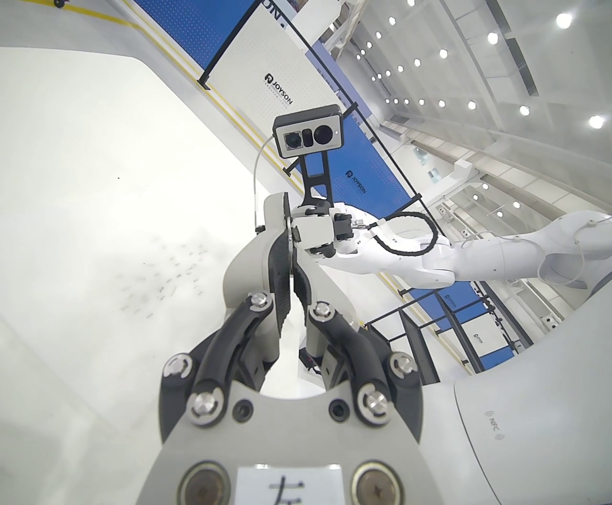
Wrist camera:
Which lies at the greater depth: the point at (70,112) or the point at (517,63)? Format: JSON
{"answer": "point at (517,63)"}
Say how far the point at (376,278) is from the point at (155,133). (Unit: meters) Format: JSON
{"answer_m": 3.55}
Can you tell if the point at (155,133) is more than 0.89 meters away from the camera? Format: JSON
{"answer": false}
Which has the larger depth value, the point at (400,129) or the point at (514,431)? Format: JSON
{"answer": "point at (400,129)"}
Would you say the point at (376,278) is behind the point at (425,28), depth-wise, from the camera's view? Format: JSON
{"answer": false}
